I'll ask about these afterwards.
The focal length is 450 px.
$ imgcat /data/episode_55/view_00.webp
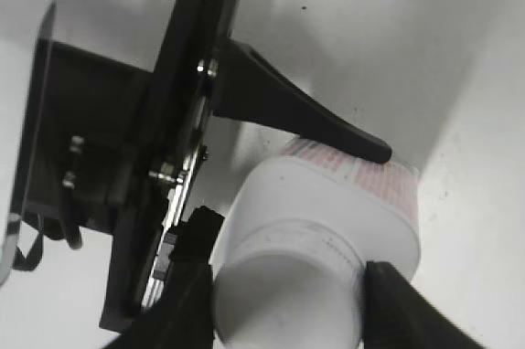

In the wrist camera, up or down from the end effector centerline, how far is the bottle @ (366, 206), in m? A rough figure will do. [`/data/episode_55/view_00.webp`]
up 0.02

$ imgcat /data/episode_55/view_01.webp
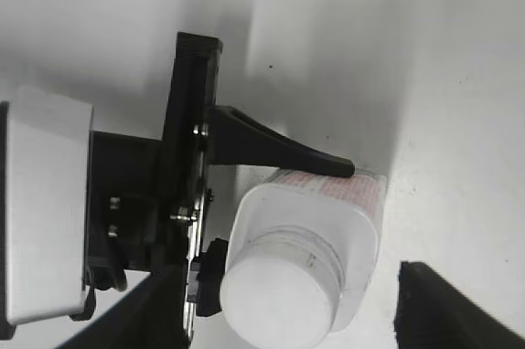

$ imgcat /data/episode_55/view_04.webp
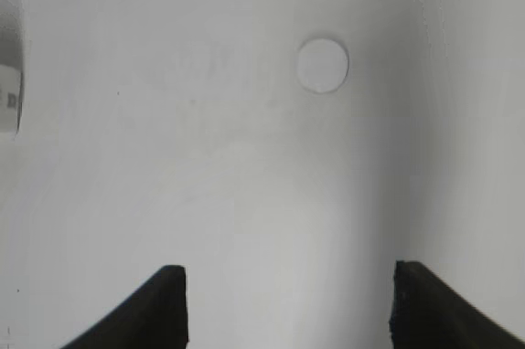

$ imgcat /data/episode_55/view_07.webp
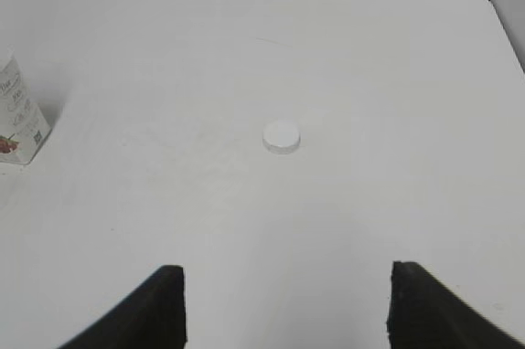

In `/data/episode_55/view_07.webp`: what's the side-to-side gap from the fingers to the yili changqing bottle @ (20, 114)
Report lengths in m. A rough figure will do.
left 0.24

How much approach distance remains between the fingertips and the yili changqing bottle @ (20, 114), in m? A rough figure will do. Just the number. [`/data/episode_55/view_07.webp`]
0.31

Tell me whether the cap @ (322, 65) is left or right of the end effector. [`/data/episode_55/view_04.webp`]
right

